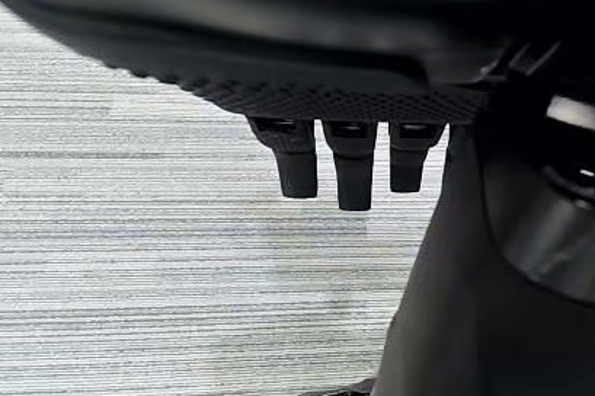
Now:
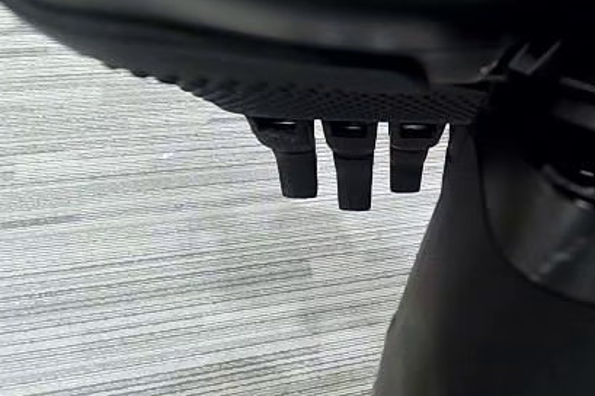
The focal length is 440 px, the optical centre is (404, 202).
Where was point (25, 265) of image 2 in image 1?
[113, 194]
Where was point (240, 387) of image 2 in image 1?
[291, 330]
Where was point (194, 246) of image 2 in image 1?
[261, 195]
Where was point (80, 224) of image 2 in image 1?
[163, 164]
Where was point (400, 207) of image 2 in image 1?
hidden
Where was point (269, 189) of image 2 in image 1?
hidden
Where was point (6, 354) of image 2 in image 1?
[90, 271]
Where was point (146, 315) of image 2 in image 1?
[213, 252]
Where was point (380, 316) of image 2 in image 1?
hidden
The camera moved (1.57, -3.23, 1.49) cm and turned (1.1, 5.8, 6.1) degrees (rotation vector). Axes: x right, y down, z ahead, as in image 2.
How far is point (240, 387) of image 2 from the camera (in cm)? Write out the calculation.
In image 1: (291, 330)
Lens distortion: small
Corrected for the turn = (291, 330) rotated by (-1.1, -5.8, -6.1) degrees = (257, 357)
Shift in y = 357 - 387 = -30 px
Pixels from centre = 357 - 202 = 155 px
Depth = (focal length * move down - pixels from centre * move ahead) / shift = (440 * (-3.23) - 155 * 1.49) / (-30) = (-1421.2 - 230.95) / (-30) = -1652.15 / (-30) = 55.1 cm
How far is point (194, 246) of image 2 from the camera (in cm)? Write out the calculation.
In image 1: (261, 195)
Lens distortion: small
Corrected for the turn = (261, 195) rotated by (-1.1, -5.8, -6.1) degrees = (210, 222)
Shift in y = 222 - 246 = -24 px
Pixels from centre = 222 - 202 = 20 px
Depth = (focal length * move down - pixels from centre * move ahead) / shift = (440 * (-3.23) - 20 * 1.49) / (-24) = (-1421.2 - 29.8) / (-24) = -1451 / (-24) = 60.5 cm
